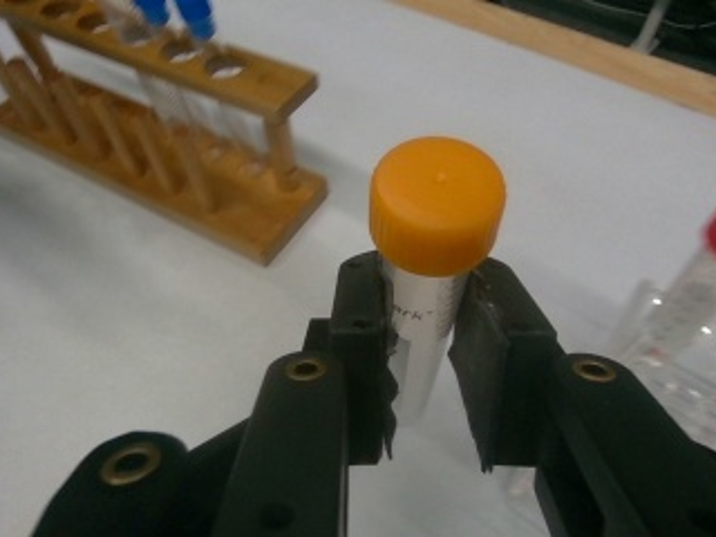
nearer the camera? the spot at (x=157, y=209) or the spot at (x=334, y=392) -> the spot at (x=334, y=392)
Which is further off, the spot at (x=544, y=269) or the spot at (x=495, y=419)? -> the spot at (x=544, y=269)
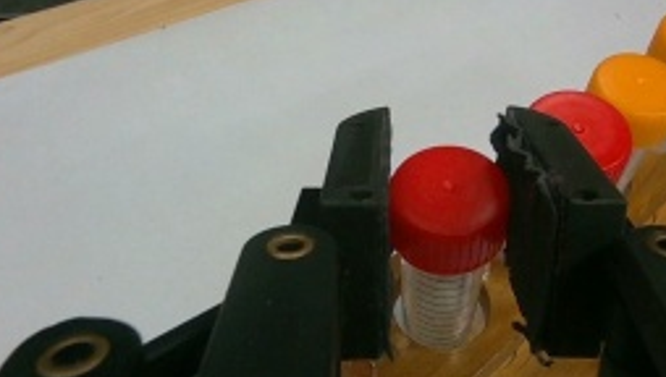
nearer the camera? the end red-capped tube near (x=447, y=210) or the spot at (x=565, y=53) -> the end red-capped tube near (x=447, y=210)
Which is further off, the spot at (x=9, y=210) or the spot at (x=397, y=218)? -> the spot at (x=9, y=210)
